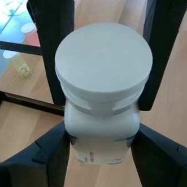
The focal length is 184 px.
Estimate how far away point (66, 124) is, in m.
0.086
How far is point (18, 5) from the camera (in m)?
2.106
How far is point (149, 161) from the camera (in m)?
0.082
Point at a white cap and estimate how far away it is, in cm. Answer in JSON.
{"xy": [103, 57], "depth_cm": 6.7}
